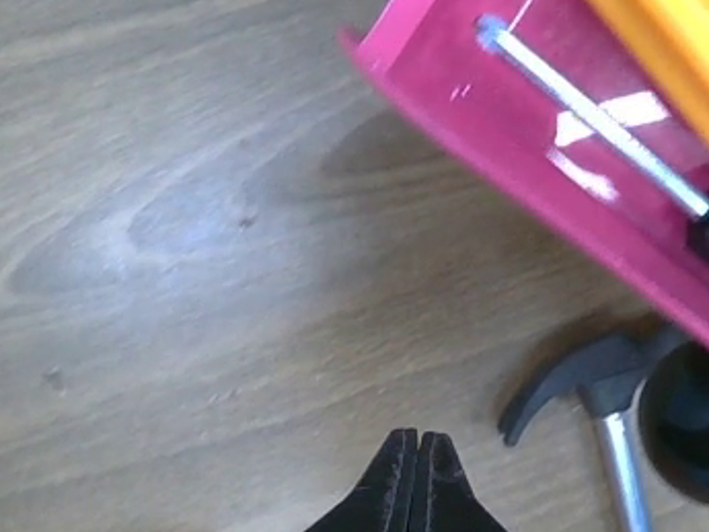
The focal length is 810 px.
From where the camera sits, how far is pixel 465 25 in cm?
12.5

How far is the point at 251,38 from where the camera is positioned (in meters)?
0.233

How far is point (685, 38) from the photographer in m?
0.113

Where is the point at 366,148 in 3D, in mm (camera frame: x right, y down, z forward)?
(4, -33, 235)

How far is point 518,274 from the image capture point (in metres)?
0.238

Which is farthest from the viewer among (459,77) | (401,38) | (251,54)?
(251,54)

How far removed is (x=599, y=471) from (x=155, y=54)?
179 mm

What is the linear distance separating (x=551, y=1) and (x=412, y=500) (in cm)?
7.9

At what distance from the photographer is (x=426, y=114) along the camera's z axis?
10.4 centimetres

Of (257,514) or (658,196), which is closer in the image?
(658,196)

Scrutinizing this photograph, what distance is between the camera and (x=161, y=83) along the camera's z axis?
0.768 ft

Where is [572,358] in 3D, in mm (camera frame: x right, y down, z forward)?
(64, 27, 229)

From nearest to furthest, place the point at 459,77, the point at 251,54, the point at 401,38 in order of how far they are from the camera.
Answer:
the point at 401,38, the point at 459,77, the point at 251,54

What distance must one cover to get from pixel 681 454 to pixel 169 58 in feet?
0.563

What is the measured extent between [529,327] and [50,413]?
5.61 inches

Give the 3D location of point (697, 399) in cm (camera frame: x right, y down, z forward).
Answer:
(5.8, 2.2, 13.0)

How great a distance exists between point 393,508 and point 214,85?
0.160m

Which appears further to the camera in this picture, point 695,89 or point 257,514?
point 257,514

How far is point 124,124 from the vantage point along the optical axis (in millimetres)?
235

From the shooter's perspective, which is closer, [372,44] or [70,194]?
[372,44]

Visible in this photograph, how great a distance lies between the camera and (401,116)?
23.5 centimetres

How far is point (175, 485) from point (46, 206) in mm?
88

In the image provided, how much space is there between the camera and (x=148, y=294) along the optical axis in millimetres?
238
